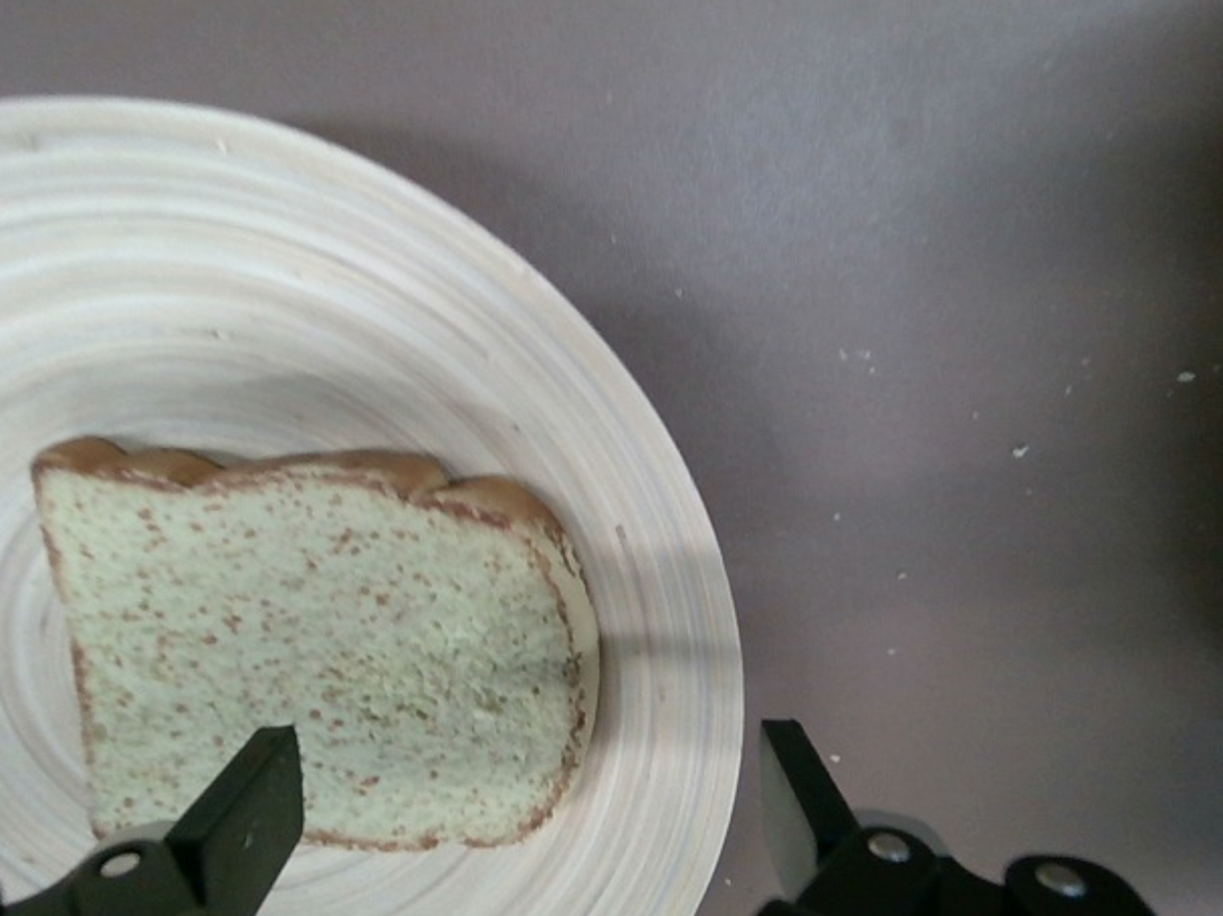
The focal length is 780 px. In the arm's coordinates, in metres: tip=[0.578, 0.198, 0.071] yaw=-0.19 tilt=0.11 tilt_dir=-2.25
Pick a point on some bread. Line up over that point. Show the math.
Bread: pixel (372, 602)
Where the gripper would land: (543, 664)
Offset right in the picture ~ -0.044 m
Offset up in the picture ~ 0.014 m
Picture right, in the arm's axes = (cos(yaw), sin(yaw)) = (cos(-0.19), sin(-0.19)) = (0.982, -0.189)
Picture up, in the arm's axes = (-sin(yaw), cos(yaw)) = (0.189, 0.982)
Move = offset right * picture right + offset up * picture up = -0.044 * (0.982, -0.189) + 0.014 * (0.189, 0.982) = (-0.041, 0.022) m
Goal = tip + move = (0.578, 0.198) + (-0.041, 0.022) = (0.537, 0.220) m
Length of the move = sqrt((-0.041)**2 + 0.022**2) = 0.047 m
Lined up already (within 0.02 m)? 0.047 >= 0.02, so no
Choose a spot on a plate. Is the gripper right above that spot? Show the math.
Plate: pixel (162, 273)
Where the gripper would land: (543, 664)
Offset right in the picture ~ -0.091 m
Offset up in the picture ~ 0.097 m
Picture right, in the arm's axes = (cos(yaw), sin(yaw)) = (cos(-0.19), sin(-0.19)) = (0.982, -0.189)
Picture up, in the arm's axes = (-sin(yaw), cos(yaw)) = (0.189, 0.982)
Move = offset right * picture right + offset up * picture up = -0.091 * (0.982, -0.189) + 0.097 * (0.189, 0.982) = (-0.071, 0.112) m
Goal = tip + move = (0.578, 0.198) + (-0.071, 0.112) = (0.507, 0.310) m
Length of the move = sqrt((-0.071)**2 + 0.112**2) = 0.133 m
Lined up (within 0.02 m)? 0.133 >= 0.02, so no
